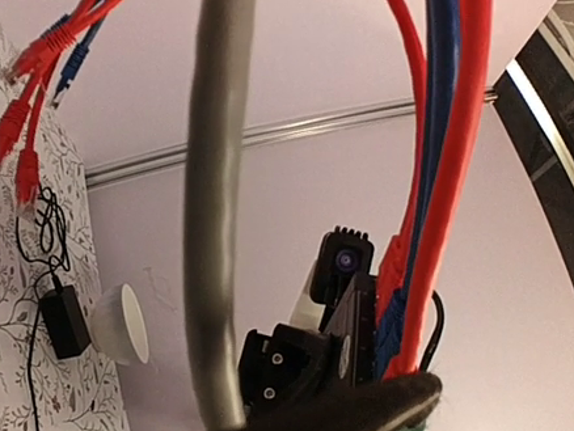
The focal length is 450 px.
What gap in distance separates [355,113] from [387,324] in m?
0.81

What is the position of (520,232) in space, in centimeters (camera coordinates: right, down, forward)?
(50.8, 3.2, 88.1)

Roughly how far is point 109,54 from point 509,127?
8.583 ft

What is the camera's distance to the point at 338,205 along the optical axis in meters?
0.86

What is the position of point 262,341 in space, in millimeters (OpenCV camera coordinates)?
(-15, 79, 275)

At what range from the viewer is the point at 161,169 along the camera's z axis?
84.9 cm

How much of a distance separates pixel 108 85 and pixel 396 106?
59.7cm

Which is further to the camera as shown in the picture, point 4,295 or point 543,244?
point 543,244

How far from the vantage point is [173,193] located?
837mm

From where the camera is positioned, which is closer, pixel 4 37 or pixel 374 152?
pixel 4 37

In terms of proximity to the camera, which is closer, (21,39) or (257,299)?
(21,39)

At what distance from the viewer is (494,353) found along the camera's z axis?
777 millimetres

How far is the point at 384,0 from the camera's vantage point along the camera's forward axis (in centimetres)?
64.3

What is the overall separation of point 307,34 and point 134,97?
29.5 centimetres

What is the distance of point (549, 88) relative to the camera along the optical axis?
7.183 feet

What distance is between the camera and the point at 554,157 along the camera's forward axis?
7.342ft

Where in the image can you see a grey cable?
(222, 191)

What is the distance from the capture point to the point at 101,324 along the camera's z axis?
0.55m
